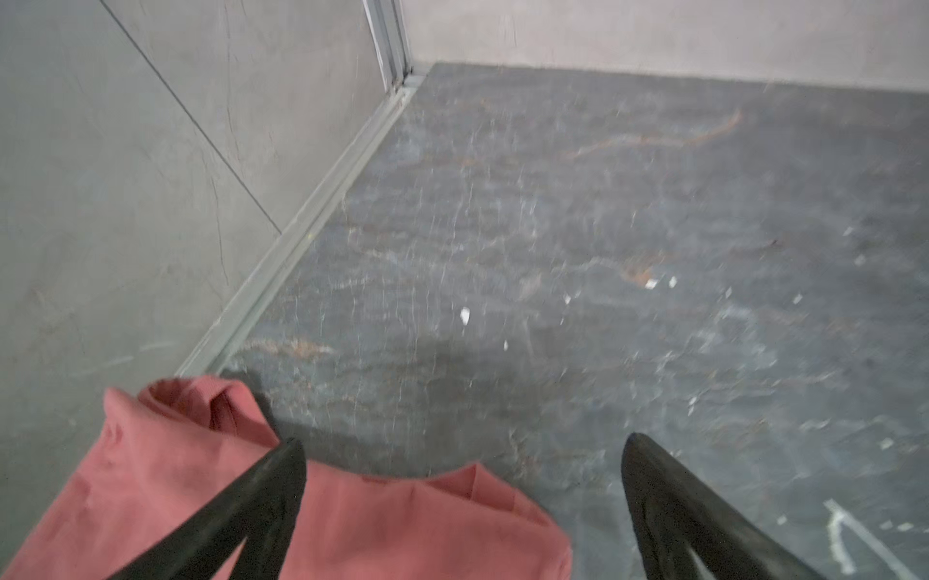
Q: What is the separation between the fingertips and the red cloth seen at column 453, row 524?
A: 0.077 meters.
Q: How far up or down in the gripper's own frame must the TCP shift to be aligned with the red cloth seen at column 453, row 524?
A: 0.073 meters down.
